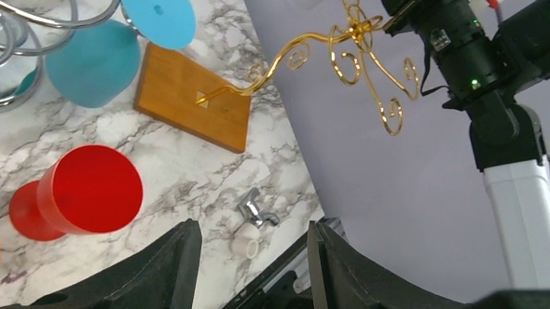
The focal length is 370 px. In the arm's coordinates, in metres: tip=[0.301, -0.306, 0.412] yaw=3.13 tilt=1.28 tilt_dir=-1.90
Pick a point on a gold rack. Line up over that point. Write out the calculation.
Gold rack: at (360, 32)
Going straight down, the gripper lands at: (11, 264)
Gap right in the picture ≈ 0.227 m
Gap up in the picture ≈ 0.257 m
Picture right, in the arm's axes = (cos(yaw), sin(yaw)) = (cos(3.13), sin(3.13)) = (-1.000, 0.012)
Picture up, in the arm's axes = (-sin(yaw), cos(yaw)) = (-0.012, -1.000)
Move = gap right × picture right + gap up × picture up = 0.227 × (-1.000, 0.012) + 0.257 × (-0.012, -1.000) = (-0.230, -0.254) m
Target = tip + move = (0.301, -0.306) + (-0.230, -0.254) = (0.071, -0.560) m
Length of the move = √((-0.230)² + (-0.254)²) = 0.343 m
Lined up to begin with (within 0.02 m)? 0.343 ≥ 0.02, so no
